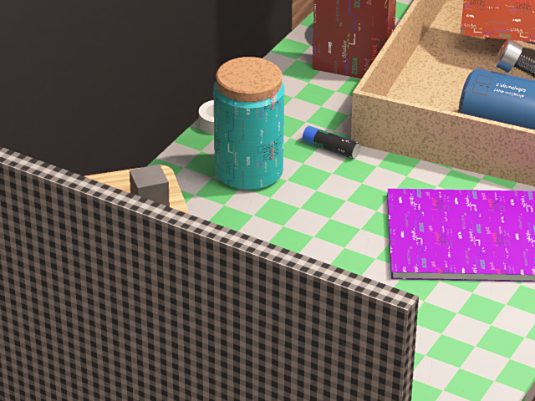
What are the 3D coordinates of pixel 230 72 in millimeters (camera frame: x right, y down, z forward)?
(-43, -149, 2148)

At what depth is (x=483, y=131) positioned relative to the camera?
219.5 cm

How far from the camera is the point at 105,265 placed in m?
1.620

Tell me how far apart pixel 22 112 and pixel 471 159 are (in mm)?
646

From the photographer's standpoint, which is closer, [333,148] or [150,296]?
[150,296]

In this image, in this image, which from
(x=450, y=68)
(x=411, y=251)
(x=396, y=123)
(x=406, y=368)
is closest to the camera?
(x=406, y=368)

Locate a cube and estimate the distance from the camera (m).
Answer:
(150, 184), 1.966 m

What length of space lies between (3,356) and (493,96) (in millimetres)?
757

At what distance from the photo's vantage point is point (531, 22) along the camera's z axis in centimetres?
235.7

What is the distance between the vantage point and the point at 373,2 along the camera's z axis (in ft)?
7.623

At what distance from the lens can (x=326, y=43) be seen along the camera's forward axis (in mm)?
2383

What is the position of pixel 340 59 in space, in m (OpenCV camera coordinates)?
(0.094, -0.181, 2.390)

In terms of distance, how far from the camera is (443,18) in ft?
8.243

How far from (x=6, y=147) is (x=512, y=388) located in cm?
87.7

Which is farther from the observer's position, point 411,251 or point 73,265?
point 411,251

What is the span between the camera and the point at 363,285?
58.57 inches

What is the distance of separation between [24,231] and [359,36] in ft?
2.682

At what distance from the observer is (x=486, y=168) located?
222.4cm
